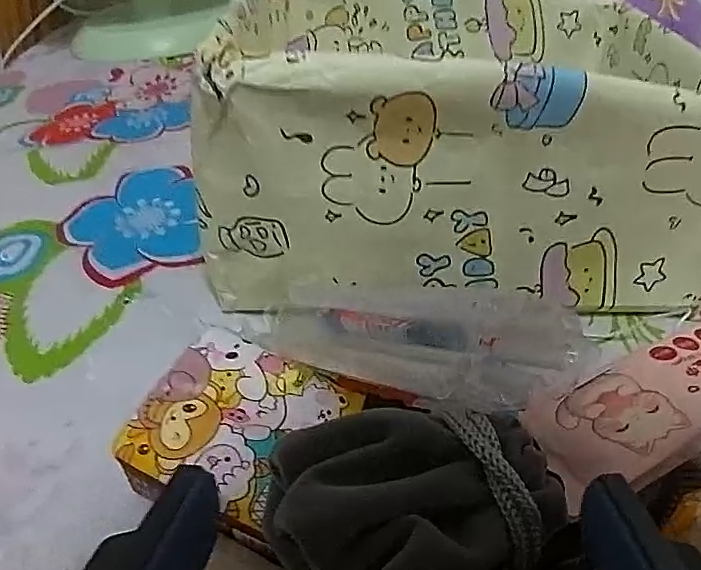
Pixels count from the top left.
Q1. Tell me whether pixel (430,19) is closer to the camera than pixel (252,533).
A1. no

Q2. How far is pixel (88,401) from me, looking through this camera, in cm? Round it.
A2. around 19 cm

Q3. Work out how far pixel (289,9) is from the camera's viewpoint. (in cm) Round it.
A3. around 29 cm

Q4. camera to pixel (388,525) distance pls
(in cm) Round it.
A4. around 10 cm

